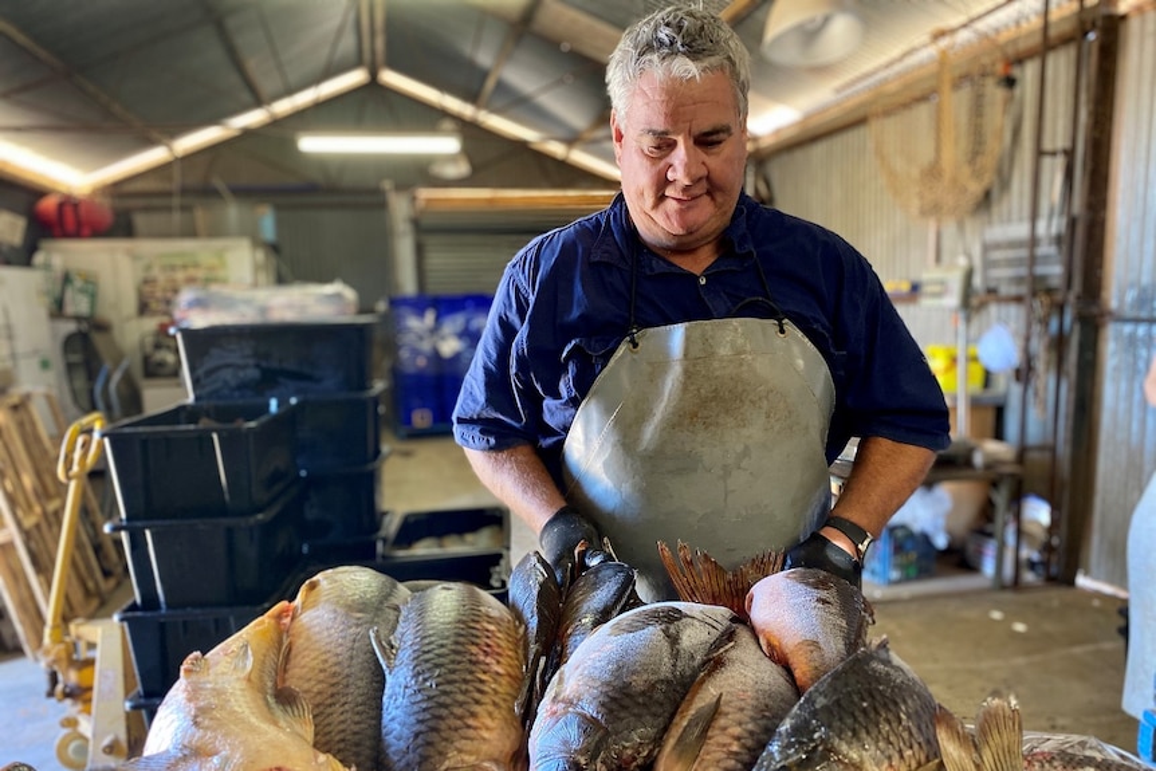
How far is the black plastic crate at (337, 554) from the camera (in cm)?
300.0
